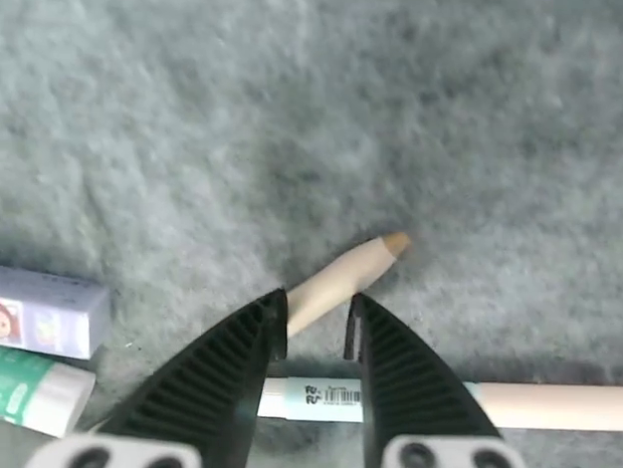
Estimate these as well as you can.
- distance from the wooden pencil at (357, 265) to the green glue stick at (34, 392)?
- 101 mm.
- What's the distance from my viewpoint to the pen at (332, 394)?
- 137 mm.
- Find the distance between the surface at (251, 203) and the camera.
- 118 mm.
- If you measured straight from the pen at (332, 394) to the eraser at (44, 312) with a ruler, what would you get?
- 84 mm.
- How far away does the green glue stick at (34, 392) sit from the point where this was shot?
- 133 mm.
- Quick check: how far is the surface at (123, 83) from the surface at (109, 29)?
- 12 mm.
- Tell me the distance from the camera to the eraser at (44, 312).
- 120 mm.
